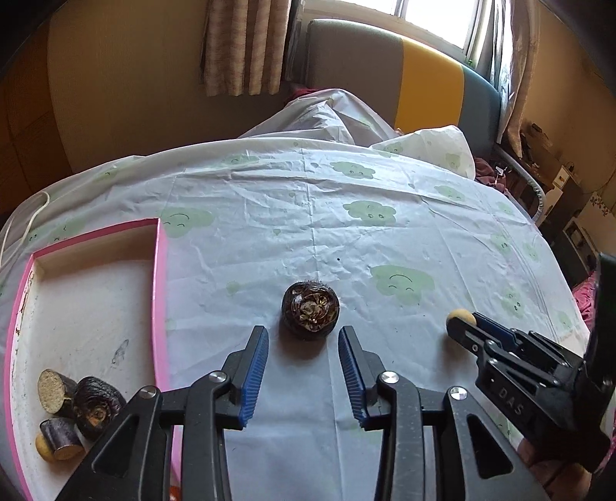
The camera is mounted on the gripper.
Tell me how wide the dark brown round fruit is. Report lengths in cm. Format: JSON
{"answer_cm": 4.1}
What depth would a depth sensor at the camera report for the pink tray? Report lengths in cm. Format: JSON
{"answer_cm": 14.6}
